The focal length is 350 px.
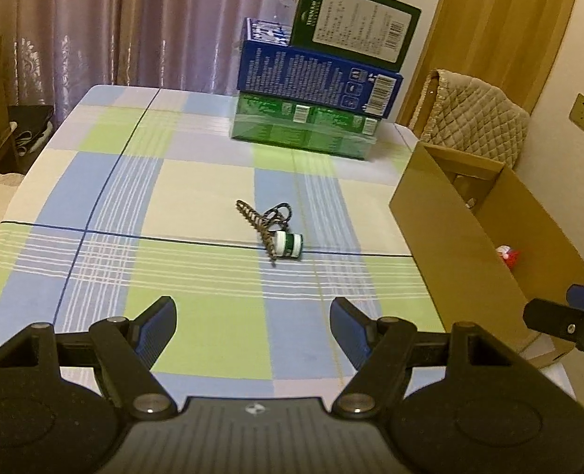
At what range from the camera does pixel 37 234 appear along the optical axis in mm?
348

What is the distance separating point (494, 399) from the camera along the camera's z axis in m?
0.058

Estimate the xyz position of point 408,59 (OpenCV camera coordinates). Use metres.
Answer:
(0.313, -0.450, 0.786)

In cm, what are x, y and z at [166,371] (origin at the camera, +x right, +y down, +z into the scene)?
(-11.3, 12.7, 29.2)

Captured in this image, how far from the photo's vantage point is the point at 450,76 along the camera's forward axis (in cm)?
73.2

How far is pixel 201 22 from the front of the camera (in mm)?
1246

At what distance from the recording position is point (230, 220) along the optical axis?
0.461 meters

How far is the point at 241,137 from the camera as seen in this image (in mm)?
602

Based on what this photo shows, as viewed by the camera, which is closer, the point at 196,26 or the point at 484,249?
the point at 484,249

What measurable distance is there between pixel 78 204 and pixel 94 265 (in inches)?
4.34

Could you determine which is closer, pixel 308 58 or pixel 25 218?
pixel 25 218

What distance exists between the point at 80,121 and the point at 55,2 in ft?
3.631

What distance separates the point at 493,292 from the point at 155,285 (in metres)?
0.369

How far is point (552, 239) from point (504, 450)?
1.793ft

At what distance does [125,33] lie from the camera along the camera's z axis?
3.792 ft

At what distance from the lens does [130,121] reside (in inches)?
22.50

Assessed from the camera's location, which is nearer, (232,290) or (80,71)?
(232,290)

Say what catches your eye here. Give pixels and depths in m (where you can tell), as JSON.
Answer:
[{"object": "dark patterned cord", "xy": [263, 220]}, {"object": "small green-and-white bottle", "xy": [290, 245], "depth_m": 0.423}]
